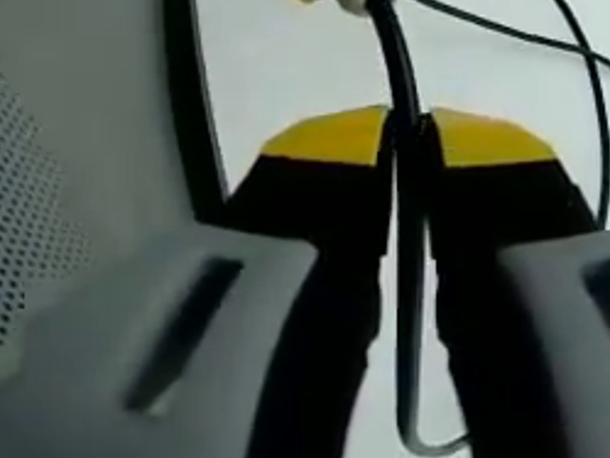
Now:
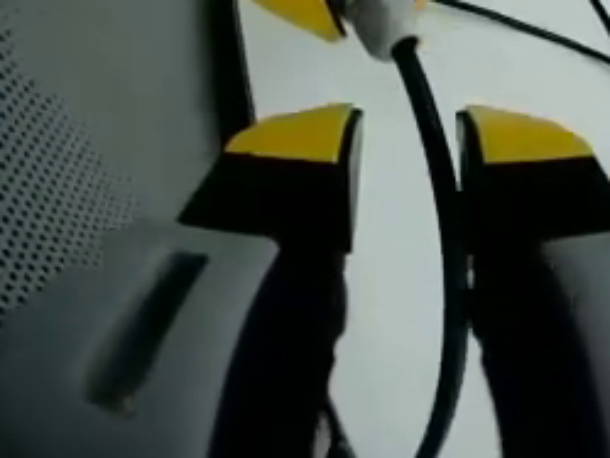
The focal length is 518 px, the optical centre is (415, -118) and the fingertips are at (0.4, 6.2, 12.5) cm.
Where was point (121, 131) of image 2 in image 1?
[74, 125]
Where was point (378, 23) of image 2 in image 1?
out of view
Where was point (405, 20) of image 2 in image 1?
out of view
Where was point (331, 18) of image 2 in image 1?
out of view
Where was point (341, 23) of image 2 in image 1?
out of view
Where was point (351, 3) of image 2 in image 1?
out of view
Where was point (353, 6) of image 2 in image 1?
out of view
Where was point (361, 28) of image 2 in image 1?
out of view
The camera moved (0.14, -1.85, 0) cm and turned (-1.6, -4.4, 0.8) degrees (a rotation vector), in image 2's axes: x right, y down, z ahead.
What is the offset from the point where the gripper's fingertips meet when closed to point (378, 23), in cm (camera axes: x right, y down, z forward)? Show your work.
In image 1: out of view, so can't triangulate
Depth by eye ~ 13.2 cm
Right of the camera = (x - centre x) * depth / focal length = (378 - 415) * 13.2 / 518 = -0.9 cm
Down from the camera = (y - centre y) * depth / focal length = (23 - (-118)) * 13.2 / 518 = 3.6 cm
From the fingertips = (right, down, depth) - fingertips = (-0.9, 3.6, 13.2) - (0.4, 6.2, 12.5) = (-1.3, -2.6, 0.7) cm
Is that point where the fingertips would close? no
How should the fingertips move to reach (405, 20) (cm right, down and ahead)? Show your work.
In image 1: out of view, so can't triangulate
Depth by eye ~ 13.2 cm
Right of the camera = (x - centre x) * depth / focal length = (405 - 415) * 13.2 / 518 = -0.3 cm
Down from the camera = (y - centre y) * depth / focal length = (20 - (-118)) * 13.2 / 518 = 3.5 cm
From the fingertips = (right, down, depth) - fingertips = (-0.3, 3.5, 13.2) - (0.4, 6.2, 12.5) = (-0.7, -2.7, 0.7) cm
Is that point where the fingertips would close? no
